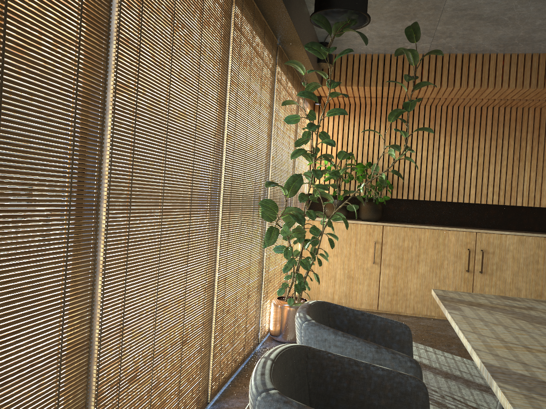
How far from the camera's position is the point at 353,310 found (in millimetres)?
2791

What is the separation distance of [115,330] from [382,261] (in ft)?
16.9

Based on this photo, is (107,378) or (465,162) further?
(465,162)

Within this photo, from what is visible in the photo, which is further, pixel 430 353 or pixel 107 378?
pixel 430 353

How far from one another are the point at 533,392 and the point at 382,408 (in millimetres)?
567

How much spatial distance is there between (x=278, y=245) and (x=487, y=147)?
12.9ft

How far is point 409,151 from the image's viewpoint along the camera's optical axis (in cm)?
718

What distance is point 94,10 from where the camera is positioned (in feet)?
5.72

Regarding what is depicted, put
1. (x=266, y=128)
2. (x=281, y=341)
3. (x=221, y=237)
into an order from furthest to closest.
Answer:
(x=281, y=341)
(x=266, y=128)
(x=221, y=237)

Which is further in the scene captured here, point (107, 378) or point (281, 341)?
point (281, 341)

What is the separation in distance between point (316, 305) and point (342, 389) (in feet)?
2.64

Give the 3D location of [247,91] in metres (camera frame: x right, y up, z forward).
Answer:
(-0.20, 0.90, 3.78)

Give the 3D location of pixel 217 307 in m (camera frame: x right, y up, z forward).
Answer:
(-0.40, -0.74, 3.39)

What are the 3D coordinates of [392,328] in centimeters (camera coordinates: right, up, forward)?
(70, -73, 276)

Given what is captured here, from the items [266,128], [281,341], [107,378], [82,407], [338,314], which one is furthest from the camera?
[281,341]

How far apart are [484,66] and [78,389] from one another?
584 centimetres

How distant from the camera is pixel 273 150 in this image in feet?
16.1

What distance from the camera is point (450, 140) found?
725cm

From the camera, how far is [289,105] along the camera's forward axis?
5.54m

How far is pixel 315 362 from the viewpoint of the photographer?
1913 millimetres

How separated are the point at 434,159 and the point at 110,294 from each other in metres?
6.09

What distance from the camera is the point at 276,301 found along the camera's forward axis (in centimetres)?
503

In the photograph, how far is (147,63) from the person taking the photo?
2.16m
